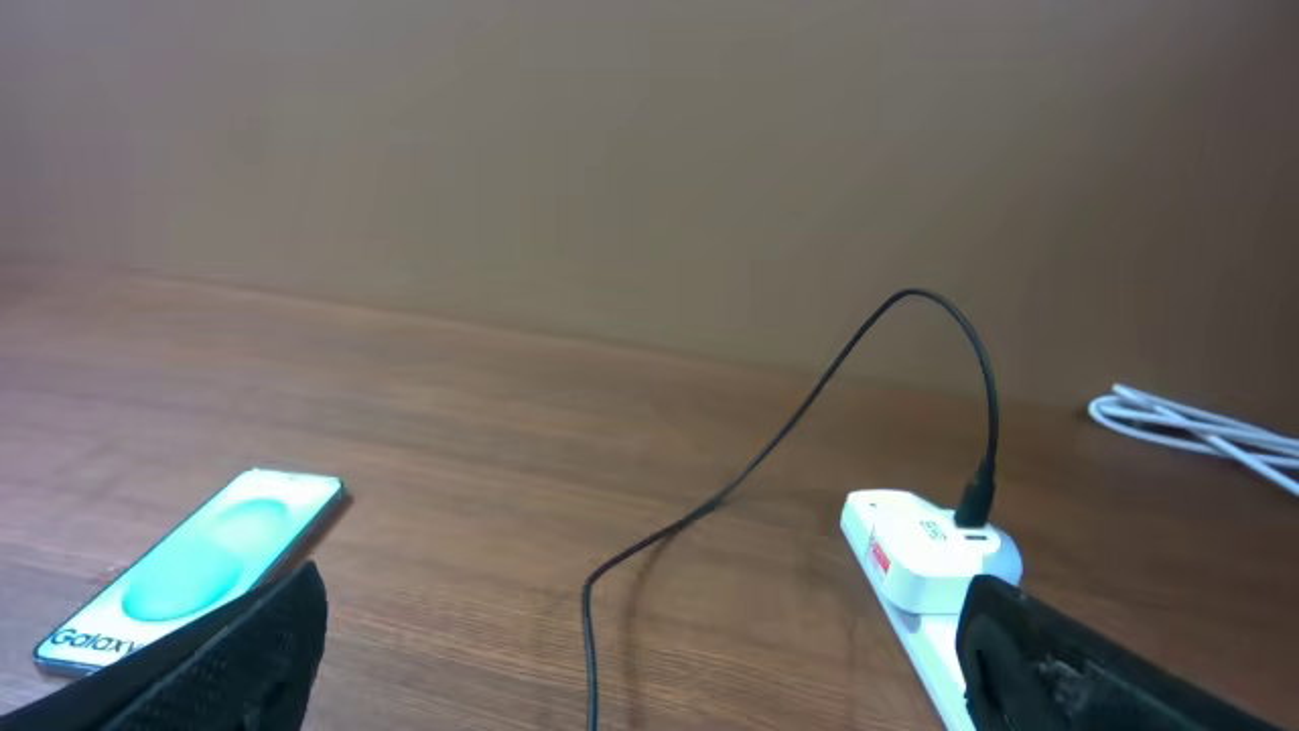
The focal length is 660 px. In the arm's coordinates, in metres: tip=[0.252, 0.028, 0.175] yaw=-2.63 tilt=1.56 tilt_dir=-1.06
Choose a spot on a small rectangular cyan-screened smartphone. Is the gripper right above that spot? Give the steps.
Small rectangular cyan-screened smartphone: at (246, 530)
Where the gripper would land: below the image
Offset right in the image ≈ -0.200 m
Offset up in the image ≈ 0.211 m
Image right, in the arm's axes = (cos(yaw), sin(yaw)) = (cos(-2.63), sin(-2.63)) = (-0.872, -0.490)
Image up, in the arm's axes = (-sin(yaw), cos(yaw)) = (0.490, -0.872)
Move = offset right × image right + offset up × image up = -0.200 × (-0.872, -0.490) + 0.211 × (0.490, -0.872) = (0.278, -0.086) m
Target = tip + move = (0.252, 0.028) + (0.278, -0.086) = (0.530, -0.058) m
Distance to move = √(0.278² + (-0.086)²) = 0.291 m
Lined up (within 0.02 m)? 0.291 ≥ 0.02, so no
